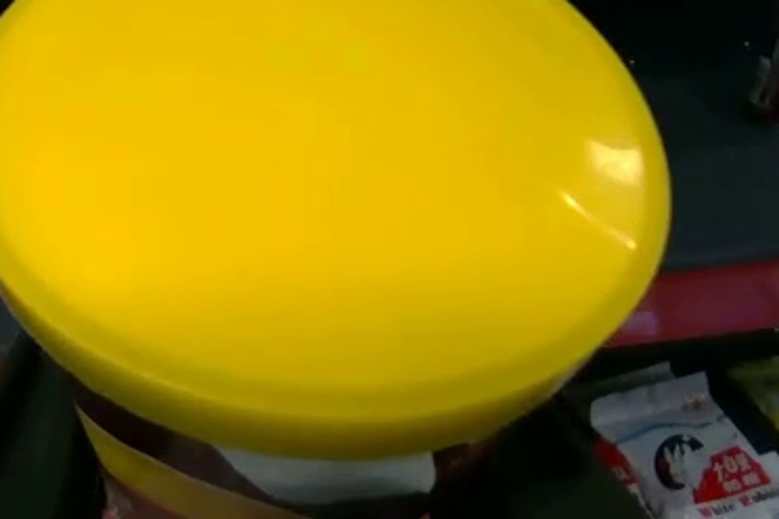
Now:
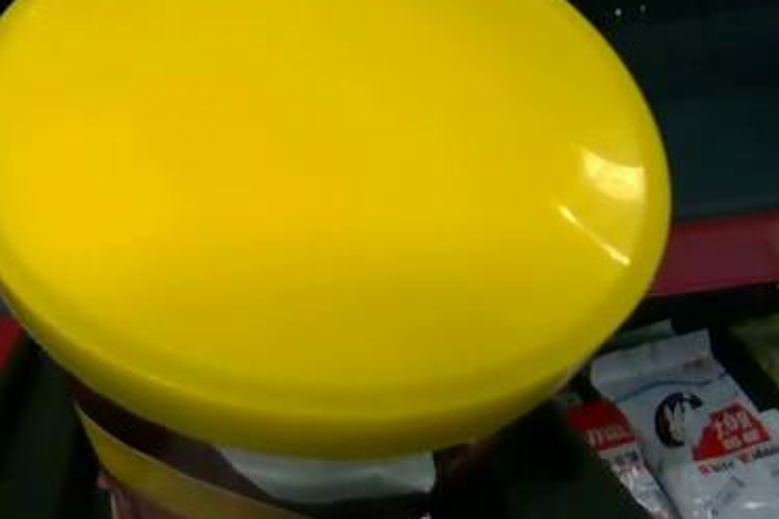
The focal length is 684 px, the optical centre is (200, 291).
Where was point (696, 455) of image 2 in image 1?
[696, 497]
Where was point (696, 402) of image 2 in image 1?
[695, 444]
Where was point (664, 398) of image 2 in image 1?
[664, 440]
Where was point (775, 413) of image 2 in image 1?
[774, 455]
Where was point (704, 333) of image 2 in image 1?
[702, 376]
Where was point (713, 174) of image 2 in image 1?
[698, 226]
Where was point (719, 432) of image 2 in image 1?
[719, 474]
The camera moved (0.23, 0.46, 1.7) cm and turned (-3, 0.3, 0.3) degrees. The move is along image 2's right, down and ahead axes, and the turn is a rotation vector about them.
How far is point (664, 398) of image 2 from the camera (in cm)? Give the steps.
Match in image 1: (664, 440)
Lens distortion: small
Without the rotation = (664, 440) rotated by (3, -0.3, -0.3) degrees = (655, 400)
Disparity in x = 655 − 664 = -9 px, too small to triangulate
Estimated depth ≈ 69.5 cm
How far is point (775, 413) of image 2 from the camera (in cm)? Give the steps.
Match in image 1: (774, 455)
Lens distortion: too large to triangulate
Estimated depth ≈ 67.9 cm
